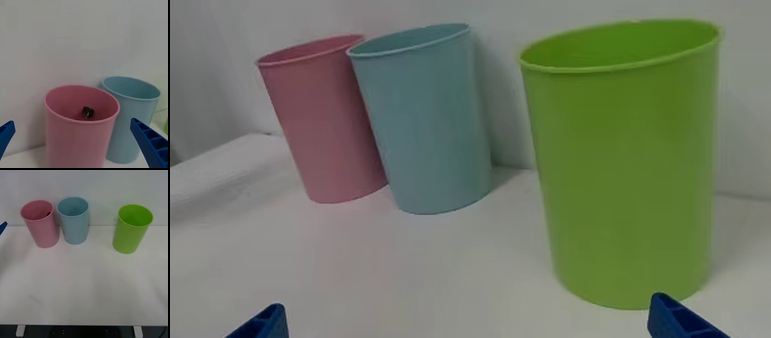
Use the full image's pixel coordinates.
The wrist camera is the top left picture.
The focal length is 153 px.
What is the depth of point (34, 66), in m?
0.386
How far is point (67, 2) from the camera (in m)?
0.367
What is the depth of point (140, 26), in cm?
49.5
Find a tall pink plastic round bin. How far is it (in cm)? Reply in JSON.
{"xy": [81, 142], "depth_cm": 28.4}
